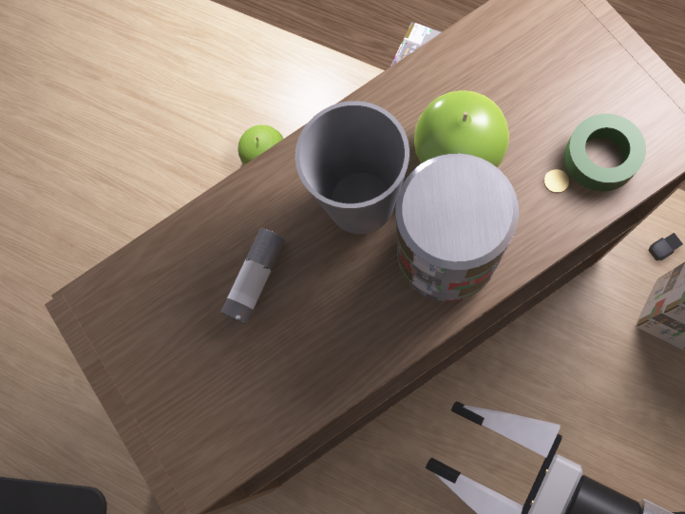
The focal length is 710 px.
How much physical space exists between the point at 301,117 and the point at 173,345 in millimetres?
528

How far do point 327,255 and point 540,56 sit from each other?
0.761ft

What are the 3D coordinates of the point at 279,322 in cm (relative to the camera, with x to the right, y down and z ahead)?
(-4.7, 4.9, 53.5)

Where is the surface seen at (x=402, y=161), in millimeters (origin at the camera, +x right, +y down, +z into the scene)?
(39, -62, 468)

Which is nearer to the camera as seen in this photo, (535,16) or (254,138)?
(535,16)

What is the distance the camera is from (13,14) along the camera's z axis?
1.074 m

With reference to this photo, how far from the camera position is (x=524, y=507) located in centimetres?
70.4

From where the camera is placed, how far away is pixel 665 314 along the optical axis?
78.6 cm

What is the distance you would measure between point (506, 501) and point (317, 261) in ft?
1.145

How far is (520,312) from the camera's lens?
0.884 metres

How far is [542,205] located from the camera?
0.539 metres

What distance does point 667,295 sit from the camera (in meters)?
0.805

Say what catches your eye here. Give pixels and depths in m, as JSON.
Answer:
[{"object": "coin", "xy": [556, 180], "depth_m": 0.541}, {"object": "can", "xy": [453, 225], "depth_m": 0.428}, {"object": "plug", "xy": [664, 247], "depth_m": 0.887}, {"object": "battery", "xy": [253, 276], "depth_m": 0.524}]

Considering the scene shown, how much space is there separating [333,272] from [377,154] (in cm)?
9.4

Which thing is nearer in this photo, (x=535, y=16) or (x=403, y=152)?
(x=403, y=152)

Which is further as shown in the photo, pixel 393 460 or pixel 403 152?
pixel 393 460

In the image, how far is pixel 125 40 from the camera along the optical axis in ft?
3.432

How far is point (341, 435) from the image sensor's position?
2.839 feet
